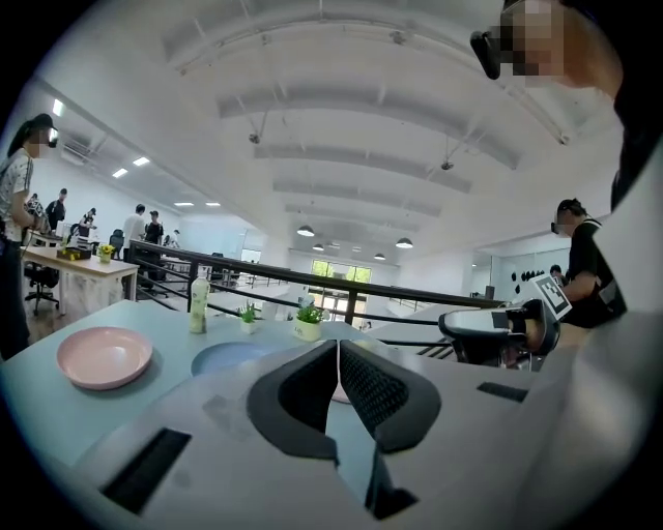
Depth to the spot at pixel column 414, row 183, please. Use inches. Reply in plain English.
The spot at pixel column 414, row 183 sits 136.2 in from the camera.
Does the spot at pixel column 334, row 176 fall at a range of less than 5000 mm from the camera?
Yes.
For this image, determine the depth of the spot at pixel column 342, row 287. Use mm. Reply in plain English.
Seen from the camera, the spot at pixel column 342, row 287 lies at a depth of 1040 mm.
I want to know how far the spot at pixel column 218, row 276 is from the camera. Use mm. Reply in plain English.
The depth of the spot at pixel column 218, row 276 is 3282 mm.
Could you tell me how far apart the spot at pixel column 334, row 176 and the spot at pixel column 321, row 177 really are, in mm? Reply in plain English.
The 3D distance between the spot at pixel column 334, row 176 and the spot at pixel column 321, row 177 comes to 342 mm.
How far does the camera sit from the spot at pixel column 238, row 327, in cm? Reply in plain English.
In camera coordinates, the spot at pixel column 238, row 327 has a depth of 55.0 cm.
